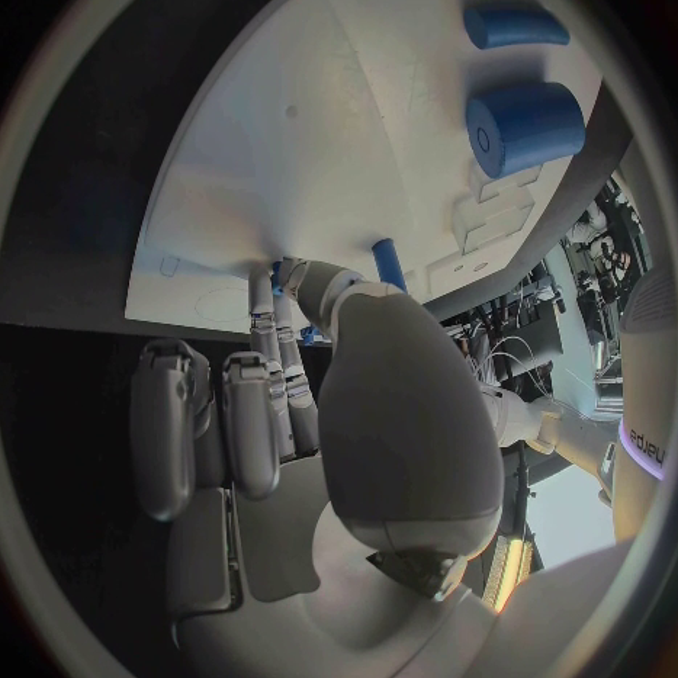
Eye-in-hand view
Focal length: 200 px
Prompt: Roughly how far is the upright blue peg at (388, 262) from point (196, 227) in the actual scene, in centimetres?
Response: 12.3 centimetres

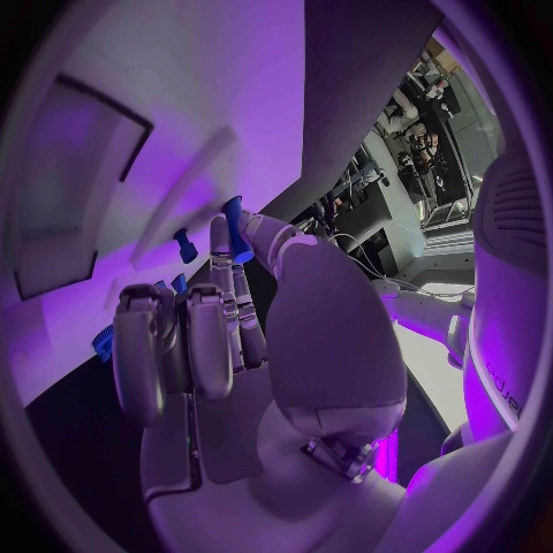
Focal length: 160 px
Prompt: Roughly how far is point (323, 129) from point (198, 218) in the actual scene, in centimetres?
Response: 14.3 centimetres

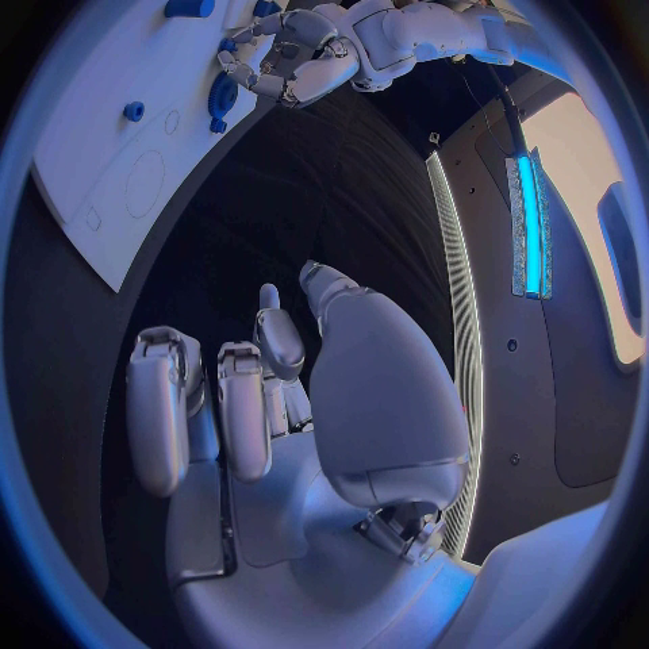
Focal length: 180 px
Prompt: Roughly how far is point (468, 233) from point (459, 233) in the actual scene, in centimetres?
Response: 15.2 centimetres

